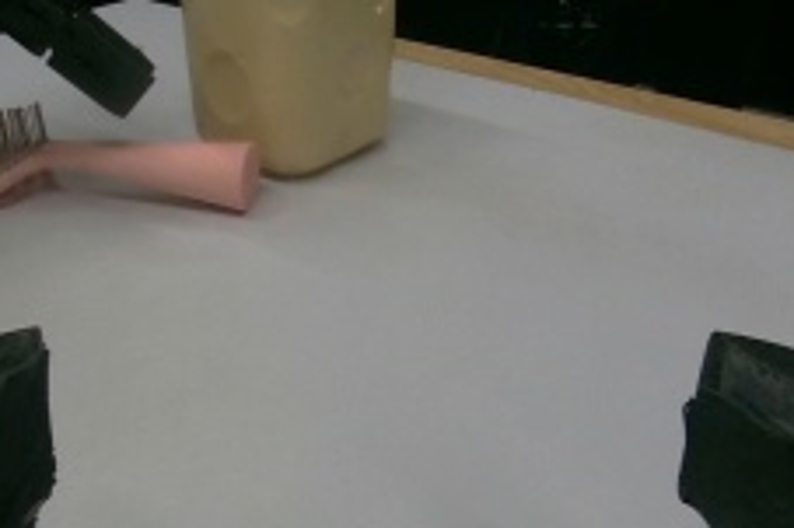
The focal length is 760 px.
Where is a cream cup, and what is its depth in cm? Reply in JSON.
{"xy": [285, 29], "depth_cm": 32.0}
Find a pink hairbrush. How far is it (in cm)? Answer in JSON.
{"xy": [57, 166], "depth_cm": 35.4}
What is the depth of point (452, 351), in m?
0.257
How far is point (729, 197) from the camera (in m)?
0.338
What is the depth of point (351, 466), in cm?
21.6
